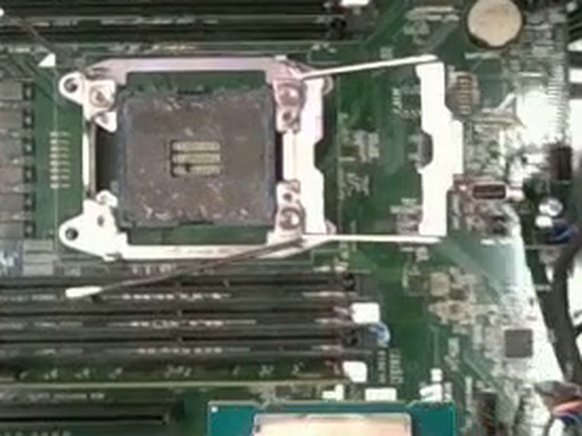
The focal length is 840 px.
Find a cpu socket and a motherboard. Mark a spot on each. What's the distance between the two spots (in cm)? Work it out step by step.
Cpu socket: at (197, 142), depth ~ 31.6 cm
Motherboard: at (155, 172), depth ~ 31.5 cm
Offset in the image plane ~ 1.9 cm
Depth offset = 31.6 - 31.5 = 0.1 cm
Total distance = sqrt(offset in the image plane**2 + depth offset**2) = sqrt(1.9**2 + 0.1**2) = 1.9 cm
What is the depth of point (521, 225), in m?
0.320
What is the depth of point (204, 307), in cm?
31.4
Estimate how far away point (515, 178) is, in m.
0.321
